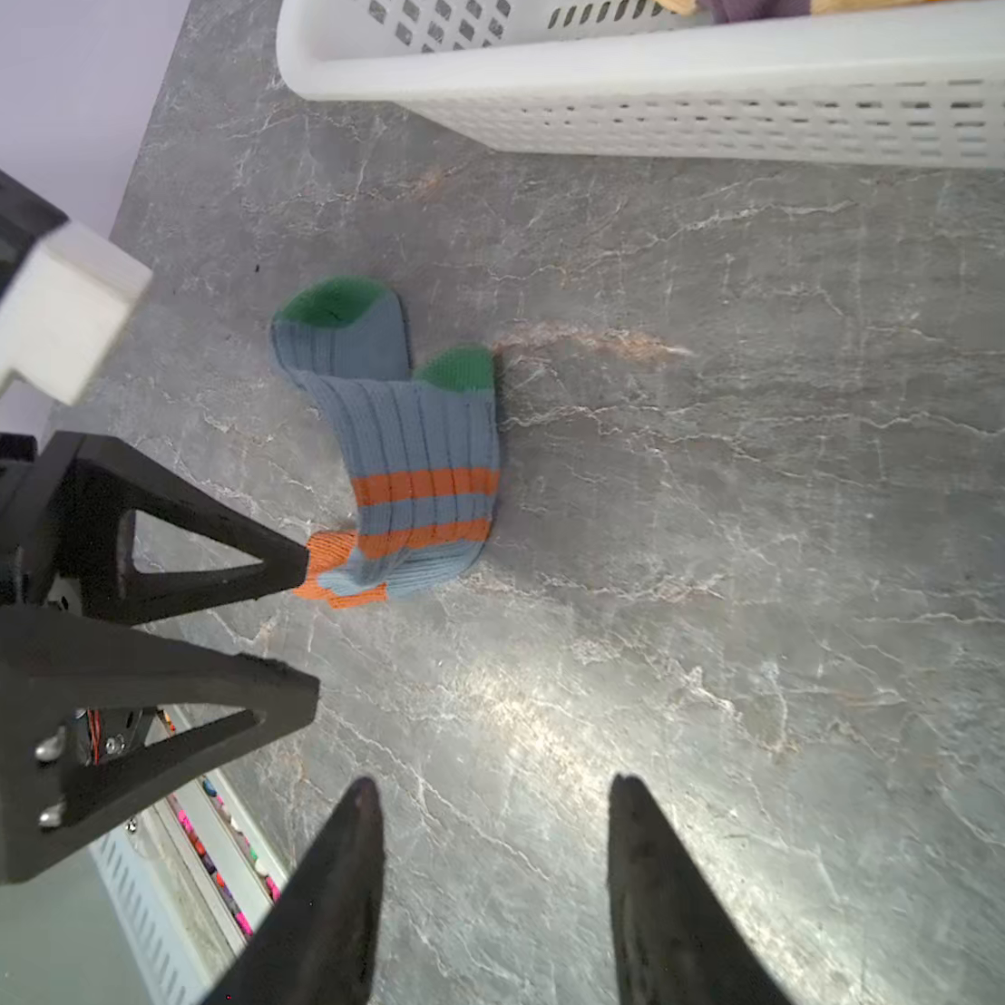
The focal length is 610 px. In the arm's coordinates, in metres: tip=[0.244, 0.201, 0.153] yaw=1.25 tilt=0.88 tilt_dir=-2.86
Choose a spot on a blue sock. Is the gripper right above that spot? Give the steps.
Blue sock: at (415, 450)
Where the gripper would land: (723, 712)
Gap right in the picture ≈ -0.101 m
Gap up in the picture ≈ 0.091 m
Picture right, in the arm's axes = (cos(yaw), sin(yaw)) = (cos(1.25), sin(1.25)) = (0.315, 0.949)
Picture up, in the arm's axes = (-sin(yaw), cos(yaw)) = (-0.949, 0.315)
Move = gap right × picture right + gap up × picture up = -0.101 × (0.315, 0.949) + 0.091 × (-0.949, 0.315) = (-0.118, -0.067) m
New position = tip + move = (0.244, 0.201) + (-0.118, -0.067) = (0.126, 0.134) m
Length of the move = √((-0.118)² + (-0.067)²) = 0.136 m
Lined up (within 0.02 m)? 0.136 ≥ 0.02, so no
